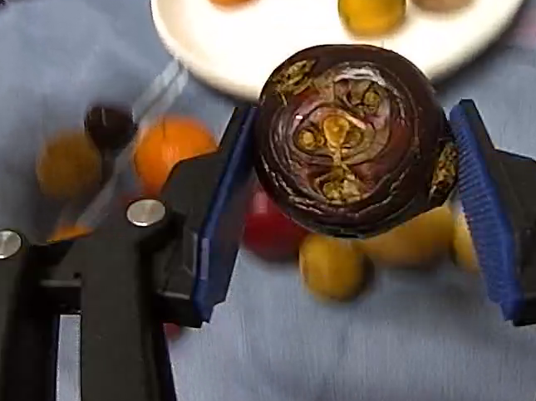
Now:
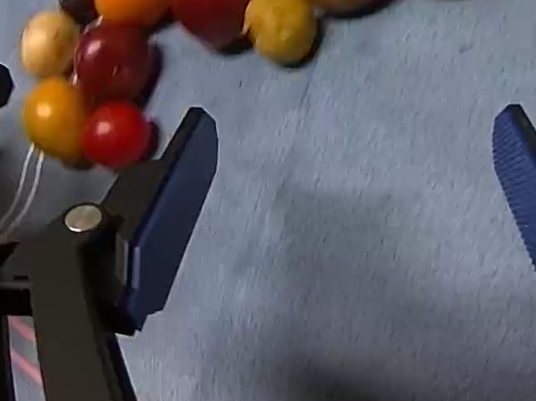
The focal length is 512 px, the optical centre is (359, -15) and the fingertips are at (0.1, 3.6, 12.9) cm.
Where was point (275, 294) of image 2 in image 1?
out of view
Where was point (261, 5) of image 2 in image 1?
[318, 249]
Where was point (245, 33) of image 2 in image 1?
[296, 262]
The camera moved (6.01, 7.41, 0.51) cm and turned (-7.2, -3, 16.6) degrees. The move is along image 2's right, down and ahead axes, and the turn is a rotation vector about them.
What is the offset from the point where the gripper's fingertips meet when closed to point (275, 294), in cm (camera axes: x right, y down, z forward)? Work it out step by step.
In image 1: out of view, so can't triangulate
Depth by eye ≈ 13.3 cm
Right of the camera ≈ -2.5 cm
Down from the camera ≈ 9.4 cm
Offset = (right, down, depth) - fingertips = (-2.5, 9.4, 13.3) - (0.1, 3.6, 12.9) = (-2.6, 5.8, 0.4) cm
Would the fingertips close on that exact spot? no
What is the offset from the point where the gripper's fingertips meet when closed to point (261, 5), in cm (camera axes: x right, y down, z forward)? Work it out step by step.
In image 1: (318, 249)
Lens distortion: too large to triangulate
Depth by eye ≈ 19.2 cm
Right of the camera = (x - centre x) * depth / focal length = (261 - 359) * 19.2 / 512 = -3.7 cm
Down from the camera = (y - centre y) * depth / focal length = (5 - (-15)) * 19.2 / 512 = 0.8 cm
Offset = (right, down, depth) - fingertips = (-3.7, 0.8, 19.2) - (0.1, 3.6, 12.9) = (-3.8, -2.8, 6.3) cm
Would the fingertips close on that exact spot? no
